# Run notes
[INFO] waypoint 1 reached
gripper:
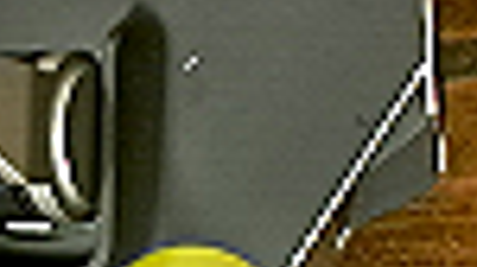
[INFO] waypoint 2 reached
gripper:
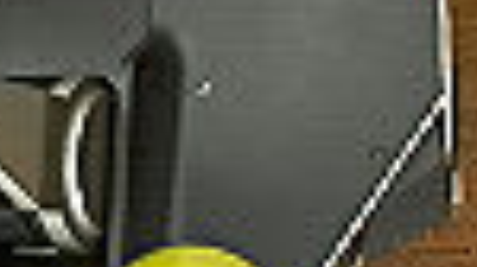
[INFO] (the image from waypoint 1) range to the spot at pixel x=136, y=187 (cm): 42.1
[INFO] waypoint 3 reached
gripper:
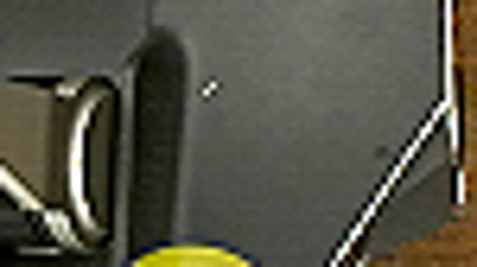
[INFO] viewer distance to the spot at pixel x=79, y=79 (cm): 39.3
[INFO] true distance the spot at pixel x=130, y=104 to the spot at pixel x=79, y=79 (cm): 3.8
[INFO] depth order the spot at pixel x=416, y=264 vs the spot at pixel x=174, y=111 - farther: spot at pixel x=416, y=264
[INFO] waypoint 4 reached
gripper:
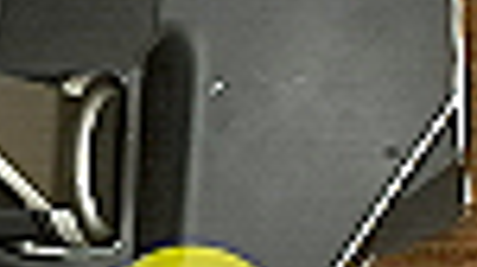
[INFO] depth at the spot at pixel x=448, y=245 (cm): 62.2
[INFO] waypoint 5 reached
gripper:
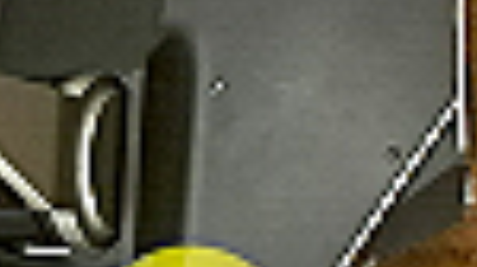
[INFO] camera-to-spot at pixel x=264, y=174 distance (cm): 41.6
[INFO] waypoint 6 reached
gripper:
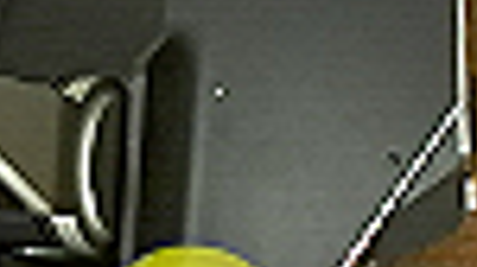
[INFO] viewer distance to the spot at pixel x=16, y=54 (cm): 53.5
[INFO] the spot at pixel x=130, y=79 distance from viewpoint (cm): 40.6
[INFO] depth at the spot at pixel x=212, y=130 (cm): 43.0
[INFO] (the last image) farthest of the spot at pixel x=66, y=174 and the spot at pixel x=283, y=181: spot at pixel x=283, y=181
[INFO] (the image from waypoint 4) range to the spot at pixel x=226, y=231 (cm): 41.0
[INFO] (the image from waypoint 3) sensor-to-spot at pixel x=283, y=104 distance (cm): 42.9
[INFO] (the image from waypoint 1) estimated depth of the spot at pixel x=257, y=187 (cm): 41.0
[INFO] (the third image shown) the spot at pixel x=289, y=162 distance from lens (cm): 41.6
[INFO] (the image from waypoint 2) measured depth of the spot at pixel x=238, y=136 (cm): 42.7
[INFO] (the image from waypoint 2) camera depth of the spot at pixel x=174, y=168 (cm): 42.7
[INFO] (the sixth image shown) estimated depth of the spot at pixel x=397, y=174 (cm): 39.8
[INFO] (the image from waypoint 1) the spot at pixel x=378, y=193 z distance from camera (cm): 44.8
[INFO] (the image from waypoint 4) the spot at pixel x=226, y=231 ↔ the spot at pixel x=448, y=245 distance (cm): 32.1
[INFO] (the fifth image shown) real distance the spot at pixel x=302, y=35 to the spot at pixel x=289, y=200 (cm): 12.8
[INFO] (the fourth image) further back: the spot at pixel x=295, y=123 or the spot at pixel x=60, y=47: spot at pixel x=60, y=47
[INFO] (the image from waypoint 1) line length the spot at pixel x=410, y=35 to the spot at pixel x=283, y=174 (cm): 13.5
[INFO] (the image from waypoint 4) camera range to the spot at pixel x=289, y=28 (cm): 44.3
